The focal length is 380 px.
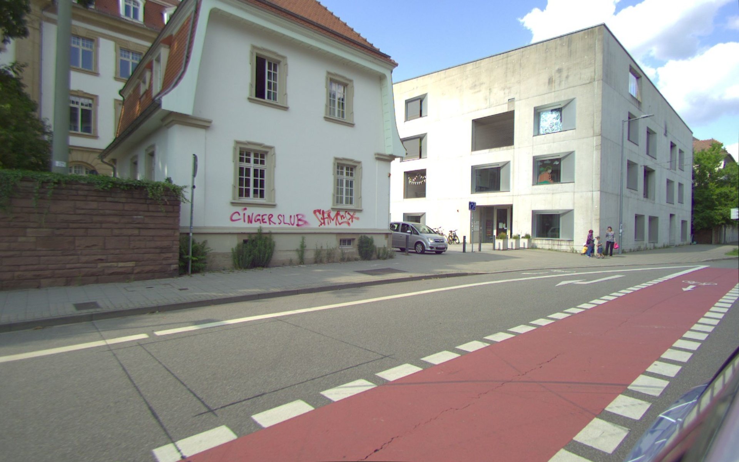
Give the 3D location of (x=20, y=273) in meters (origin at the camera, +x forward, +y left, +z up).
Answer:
(8.05, 7.25, -0.96)

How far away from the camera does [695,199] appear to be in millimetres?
46572

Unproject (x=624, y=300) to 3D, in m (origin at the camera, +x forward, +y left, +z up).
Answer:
(8.19, -5.58, -1.51)

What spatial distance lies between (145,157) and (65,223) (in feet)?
19.1

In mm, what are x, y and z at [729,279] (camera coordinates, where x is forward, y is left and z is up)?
(12045, -11511, -1600)

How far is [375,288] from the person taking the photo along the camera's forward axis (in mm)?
9721

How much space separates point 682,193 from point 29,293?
48838 millimetres

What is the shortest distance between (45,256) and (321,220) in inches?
315

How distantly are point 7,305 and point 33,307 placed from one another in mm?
537

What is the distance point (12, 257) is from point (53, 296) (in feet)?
4.76

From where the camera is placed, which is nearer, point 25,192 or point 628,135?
point 25,192

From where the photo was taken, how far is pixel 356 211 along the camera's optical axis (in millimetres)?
15293

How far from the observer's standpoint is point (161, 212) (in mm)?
9778

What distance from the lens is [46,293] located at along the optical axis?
25.4 ft

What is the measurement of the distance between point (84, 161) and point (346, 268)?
79.2ft

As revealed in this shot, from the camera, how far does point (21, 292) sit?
7.91 metres

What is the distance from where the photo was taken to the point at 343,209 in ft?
48.5

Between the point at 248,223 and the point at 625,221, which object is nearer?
the point at 248,223

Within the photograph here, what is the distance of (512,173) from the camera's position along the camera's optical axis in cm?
2742

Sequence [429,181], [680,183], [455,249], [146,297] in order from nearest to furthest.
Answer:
[146,297] → [455,249] → [429,181] → [680,183]

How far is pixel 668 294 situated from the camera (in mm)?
8948

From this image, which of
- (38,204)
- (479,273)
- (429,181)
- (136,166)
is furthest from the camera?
(429,181)

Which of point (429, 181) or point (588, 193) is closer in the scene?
point (588, 193)
